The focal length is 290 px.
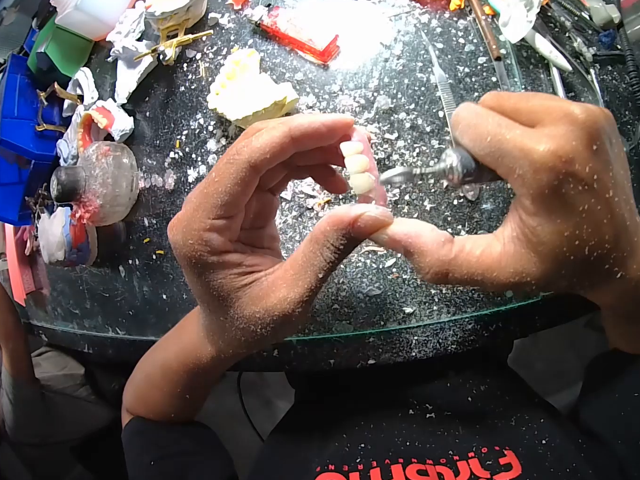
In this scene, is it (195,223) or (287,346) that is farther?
(287,346)

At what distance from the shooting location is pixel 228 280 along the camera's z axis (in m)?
0.116

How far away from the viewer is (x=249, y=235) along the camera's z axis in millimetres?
147

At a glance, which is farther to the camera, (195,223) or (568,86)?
(568,86)

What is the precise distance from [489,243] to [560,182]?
0.038 metres

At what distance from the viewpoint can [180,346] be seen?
170 millimetres

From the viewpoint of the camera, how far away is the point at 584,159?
0.209 feet

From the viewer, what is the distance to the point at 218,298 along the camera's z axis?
11.8 cm

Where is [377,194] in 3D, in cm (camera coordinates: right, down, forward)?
(2.2, -1.7, 10.8)

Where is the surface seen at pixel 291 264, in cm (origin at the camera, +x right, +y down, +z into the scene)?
(-1.2, 1.0, 12.0)

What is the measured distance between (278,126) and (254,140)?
1.1 centimetres

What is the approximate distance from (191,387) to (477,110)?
0.248m

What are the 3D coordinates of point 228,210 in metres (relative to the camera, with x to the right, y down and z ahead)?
(-0.035, -0.011, 0.107)

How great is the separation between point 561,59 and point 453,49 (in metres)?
0.094

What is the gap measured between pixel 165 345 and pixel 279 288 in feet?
0.459

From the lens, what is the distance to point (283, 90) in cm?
18.3

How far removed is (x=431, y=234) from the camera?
0.100 meters

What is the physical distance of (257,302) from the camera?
0.393 ft

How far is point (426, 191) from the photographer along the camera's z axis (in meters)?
0.193

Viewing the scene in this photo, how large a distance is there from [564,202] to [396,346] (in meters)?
0.177
